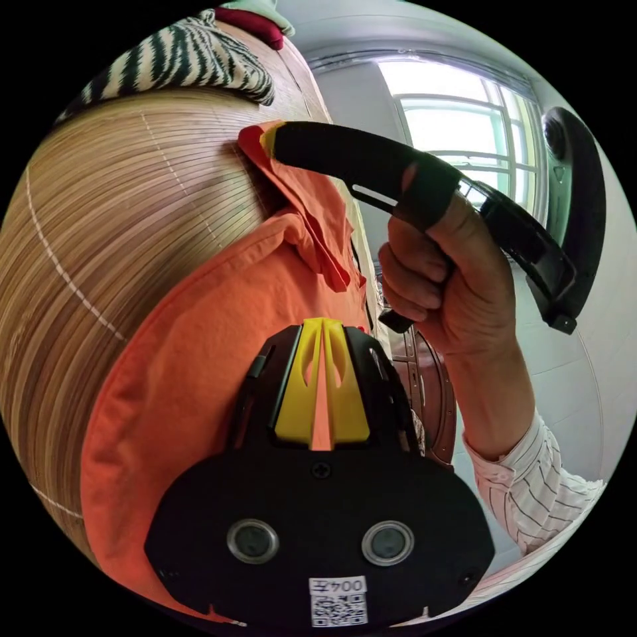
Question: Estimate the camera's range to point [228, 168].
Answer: Approximately 3.7 inches

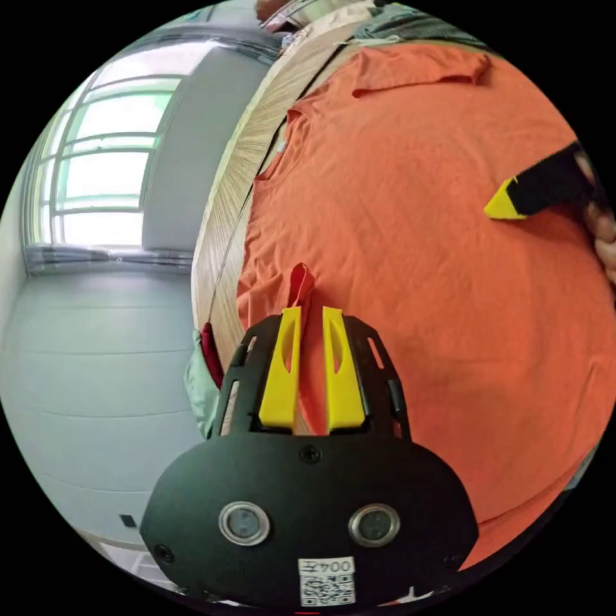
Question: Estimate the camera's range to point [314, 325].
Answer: Approximately 9.6 inches

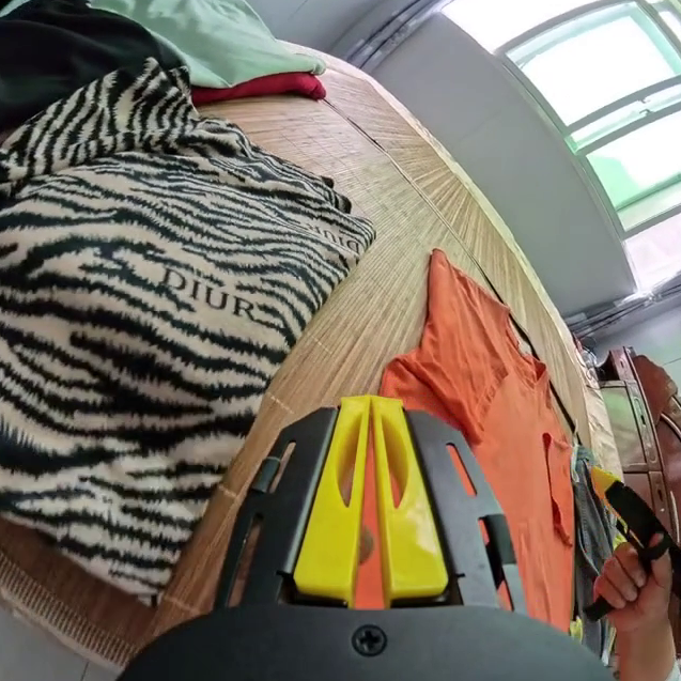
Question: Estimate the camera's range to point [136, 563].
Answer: Approximately 3.5 inches

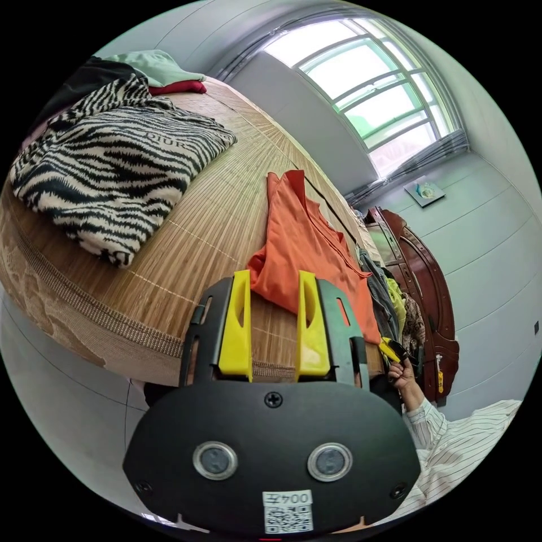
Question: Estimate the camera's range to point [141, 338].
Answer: Approximately 3.5 inches

